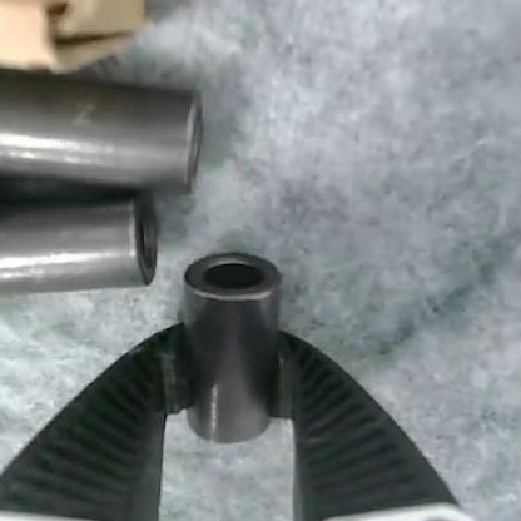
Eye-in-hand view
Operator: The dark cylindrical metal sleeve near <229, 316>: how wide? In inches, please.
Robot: 0.7 inches wide.
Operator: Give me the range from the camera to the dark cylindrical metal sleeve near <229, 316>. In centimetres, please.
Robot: I'd say 9.9 centimetres.
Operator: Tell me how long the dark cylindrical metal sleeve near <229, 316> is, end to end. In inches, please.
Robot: It measures roughly 1.5 inches.
